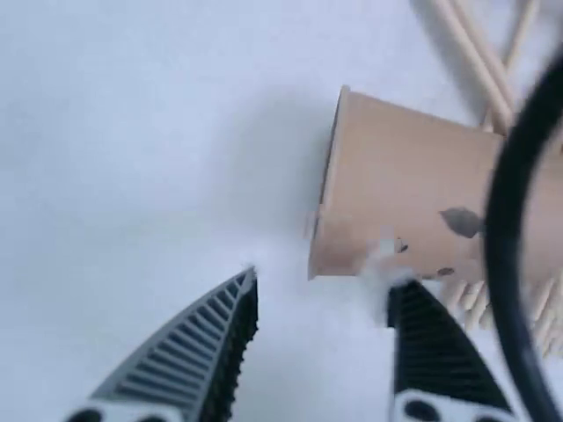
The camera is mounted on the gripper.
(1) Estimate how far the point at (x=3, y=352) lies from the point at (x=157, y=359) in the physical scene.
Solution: 244 mm
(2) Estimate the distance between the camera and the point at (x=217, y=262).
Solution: 222 mm
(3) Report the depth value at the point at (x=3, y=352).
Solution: 265 mm
